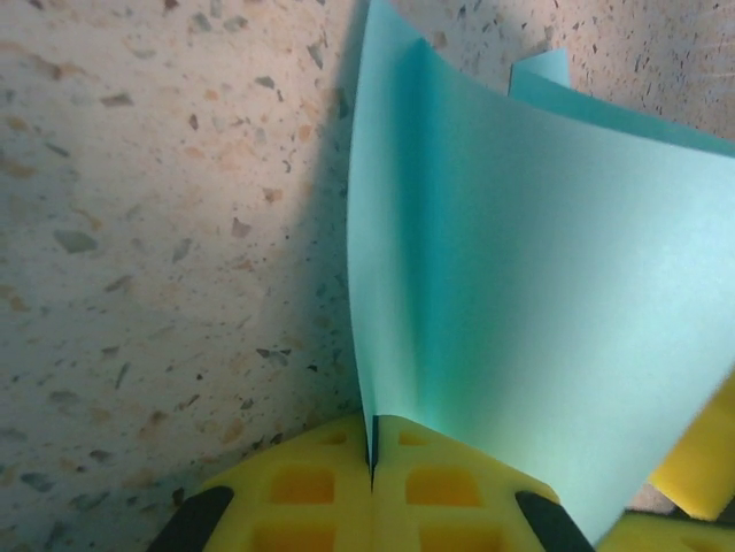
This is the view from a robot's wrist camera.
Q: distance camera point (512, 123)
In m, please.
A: about 0.081 meters
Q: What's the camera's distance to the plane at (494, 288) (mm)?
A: about 92 millimeters
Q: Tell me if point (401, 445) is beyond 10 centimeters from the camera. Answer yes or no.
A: no
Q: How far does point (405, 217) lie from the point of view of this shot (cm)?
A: about 8.8 centimeters
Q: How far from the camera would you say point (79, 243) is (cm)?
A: about 5.4 centimeters
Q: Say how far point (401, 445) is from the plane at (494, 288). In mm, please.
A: about 37 millimeters
